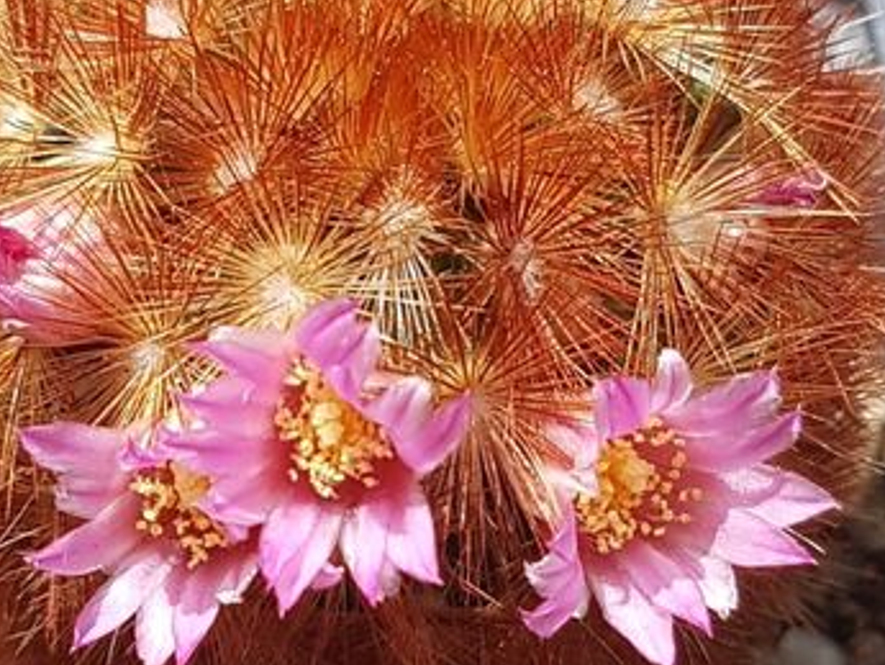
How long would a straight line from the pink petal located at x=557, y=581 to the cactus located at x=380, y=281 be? 1.9 centimetres
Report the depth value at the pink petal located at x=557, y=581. 15.6 centimetres
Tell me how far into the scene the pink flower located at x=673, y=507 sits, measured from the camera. 16.2 centimetres
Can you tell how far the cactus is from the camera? 16.1 centimetres
